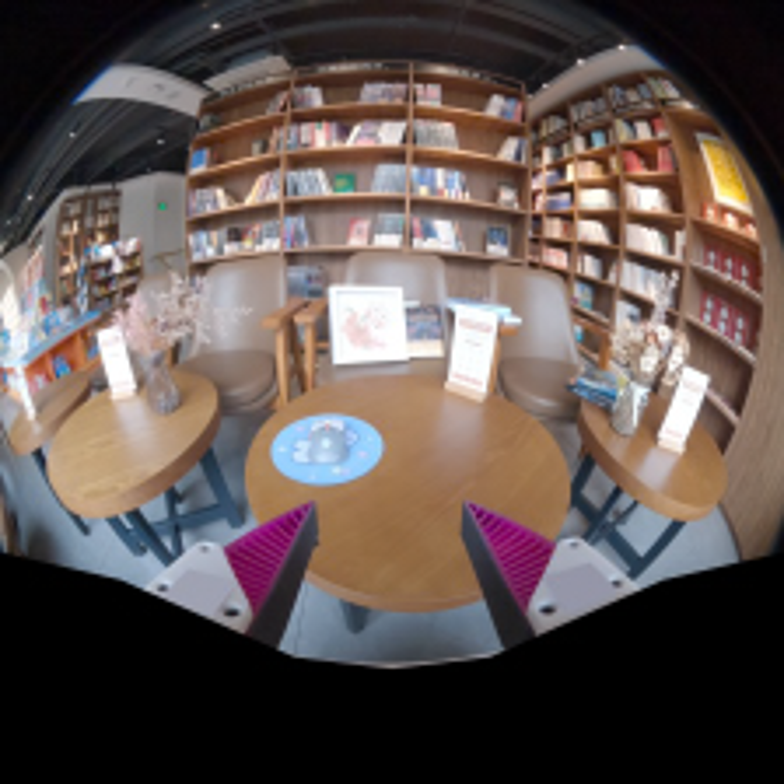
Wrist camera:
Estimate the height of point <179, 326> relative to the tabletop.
Approximately 202 mm
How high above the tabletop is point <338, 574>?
Approximately 0 mm
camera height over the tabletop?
Approximately 355 mm
